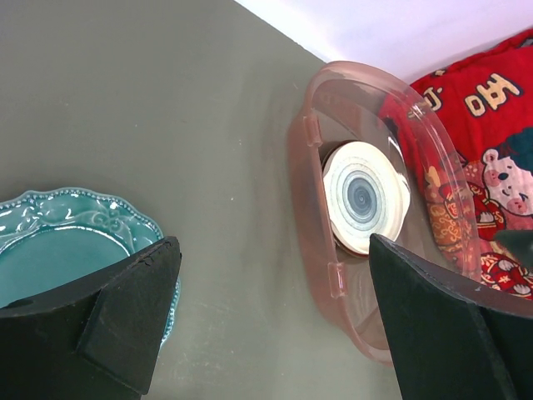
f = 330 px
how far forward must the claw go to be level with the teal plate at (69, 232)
approx. 0.099 metres
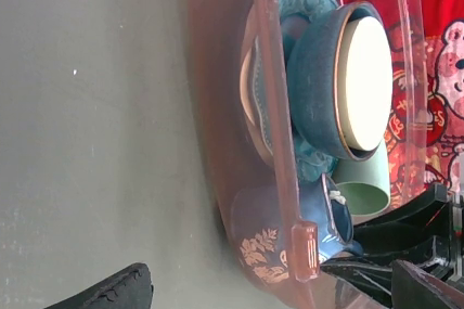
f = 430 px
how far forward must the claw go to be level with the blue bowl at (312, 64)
approx. 0.234 metres
